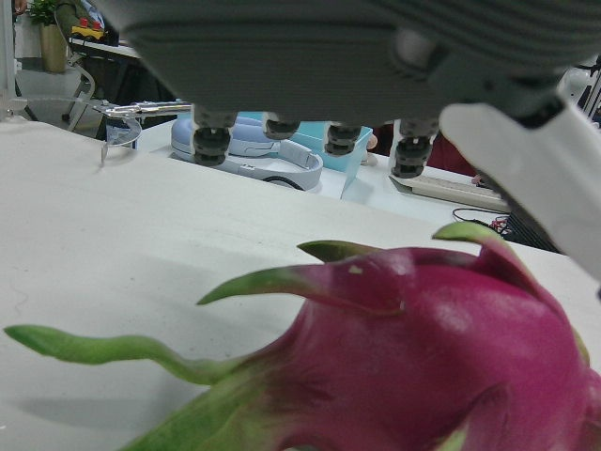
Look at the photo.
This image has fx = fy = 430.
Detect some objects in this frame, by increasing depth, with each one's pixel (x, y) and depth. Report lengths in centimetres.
- pink dragon fruit: [401, 349]; 14.0 cm
- light blue headphones: [248, 143]; 64.2 cm
- white keyboard: [470, 194]; 88.8 cm

